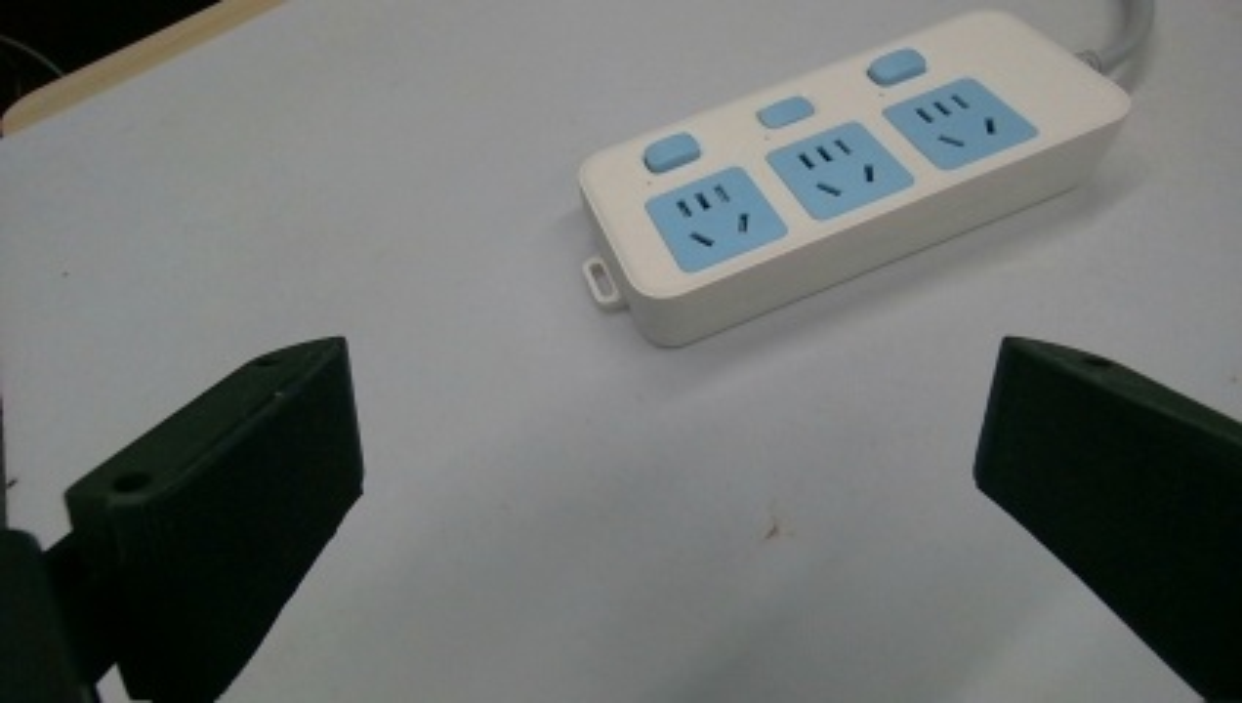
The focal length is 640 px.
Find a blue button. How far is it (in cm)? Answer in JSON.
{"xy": [897, 65], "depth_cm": 21.6}
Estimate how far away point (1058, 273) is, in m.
0.199
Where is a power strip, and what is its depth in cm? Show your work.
Location: (765, 197)
Endpoints: (584, 271), (1087, 70)
Apparent size = sqrt((1087 - 584)^2 + (271 - 70)^2) = 542 px
True size: about 17.5 cm
Depth = focal length * true size / apparent size = 640 * 17.5 / 542 = 20.7 cm
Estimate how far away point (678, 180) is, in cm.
20.8
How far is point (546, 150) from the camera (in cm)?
27.2
